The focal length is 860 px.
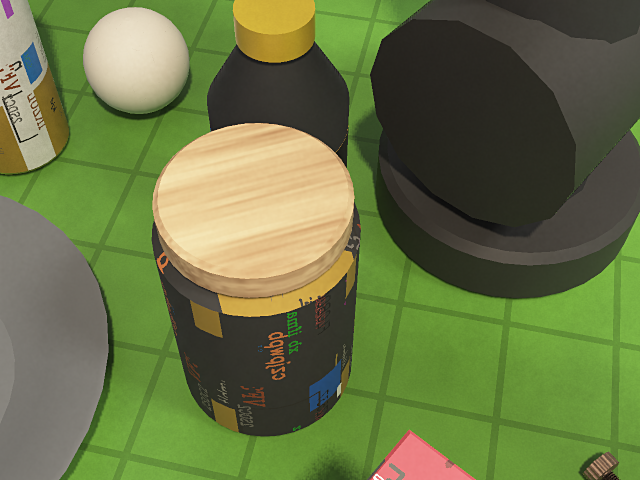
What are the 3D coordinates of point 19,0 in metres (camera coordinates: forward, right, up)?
(0.391, -0.136, 0.109)

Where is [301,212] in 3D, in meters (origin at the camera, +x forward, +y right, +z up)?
(0.287, -0.006, 0.009)

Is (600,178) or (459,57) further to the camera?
(600,178)

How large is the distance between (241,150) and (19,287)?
0.16 m

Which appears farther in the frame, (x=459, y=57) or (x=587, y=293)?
(x=587, y=293)

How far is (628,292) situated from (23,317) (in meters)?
0.28

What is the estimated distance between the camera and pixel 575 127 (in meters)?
0.32

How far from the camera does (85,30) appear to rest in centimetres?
52.7

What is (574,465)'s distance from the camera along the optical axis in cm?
36.2

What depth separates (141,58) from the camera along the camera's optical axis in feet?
1.45

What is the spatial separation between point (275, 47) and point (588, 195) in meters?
0.18

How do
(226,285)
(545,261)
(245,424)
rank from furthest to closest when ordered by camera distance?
1. (545,261)
2. (245,424)
3. (226,285)

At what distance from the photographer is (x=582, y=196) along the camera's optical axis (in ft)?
1.33

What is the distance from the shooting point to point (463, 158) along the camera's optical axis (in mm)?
363

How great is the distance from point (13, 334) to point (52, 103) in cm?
12.3

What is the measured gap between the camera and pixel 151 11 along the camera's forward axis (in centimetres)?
45.8

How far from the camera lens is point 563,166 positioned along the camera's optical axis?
12.86 inches
